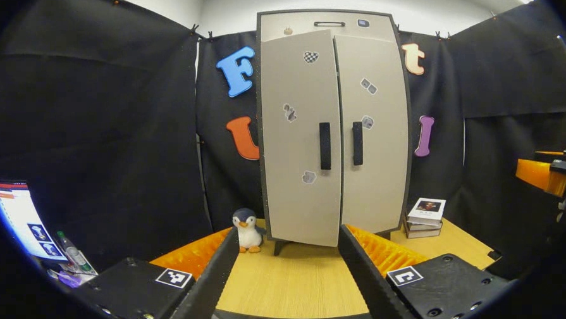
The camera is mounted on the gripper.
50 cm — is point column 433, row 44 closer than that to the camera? no
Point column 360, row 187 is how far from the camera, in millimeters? 575 mm, roughly.
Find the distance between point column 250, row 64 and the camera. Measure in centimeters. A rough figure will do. Looks like 111 cm.
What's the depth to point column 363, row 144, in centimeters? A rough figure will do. 55 cm.
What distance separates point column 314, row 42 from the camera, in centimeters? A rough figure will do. Roughly 48 cm.
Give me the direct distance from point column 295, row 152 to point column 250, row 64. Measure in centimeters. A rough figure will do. Roughly 87 cm.
